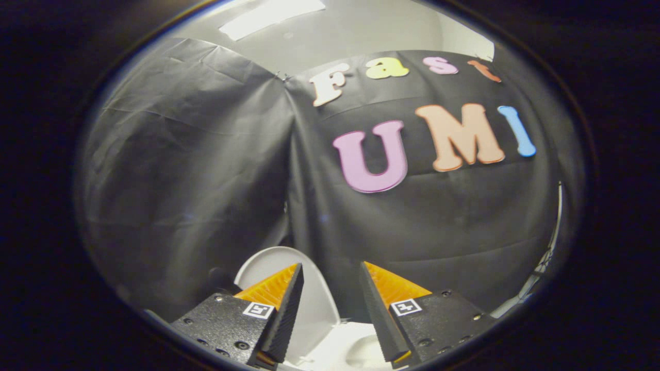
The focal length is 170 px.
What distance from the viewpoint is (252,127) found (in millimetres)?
650

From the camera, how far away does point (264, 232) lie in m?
0.502

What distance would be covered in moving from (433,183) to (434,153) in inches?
5.11

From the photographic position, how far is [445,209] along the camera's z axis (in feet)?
1.548

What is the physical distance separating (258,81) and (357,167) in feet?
3.284

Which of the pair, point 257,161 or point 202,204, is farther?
point 257,161

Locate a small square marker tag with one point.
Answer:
[258, 309]

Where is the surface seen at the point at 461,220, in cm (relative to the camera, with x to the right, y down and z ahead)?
(43.3, 12.6, 43.5)

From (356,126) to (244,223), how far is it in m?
0.633

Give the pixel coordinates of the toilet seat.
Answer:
(350, 345)

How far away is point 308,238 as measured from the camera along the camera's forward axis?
24.20 inches

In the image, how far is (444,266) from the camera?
0.413m

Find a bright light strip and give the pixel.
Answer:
(270, 15)

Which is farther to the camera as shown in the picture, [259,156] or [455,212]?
[259,156]

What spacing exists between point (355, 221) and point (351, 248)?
0.115 m

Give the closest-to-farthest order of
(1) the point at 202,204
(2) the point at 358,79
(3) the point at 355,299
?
(1) the point at 202,204
(3) the point at 355,299
(2) the point at 358,79

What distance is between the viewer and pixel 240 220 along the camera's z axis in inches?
17.56

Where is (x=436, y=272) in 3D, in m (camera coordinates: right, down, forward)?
(0.352, 0.334, 0.419)

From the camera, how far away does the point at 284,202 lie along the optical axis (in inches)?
25.34

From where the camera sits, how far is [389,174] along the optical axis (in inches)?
23.28
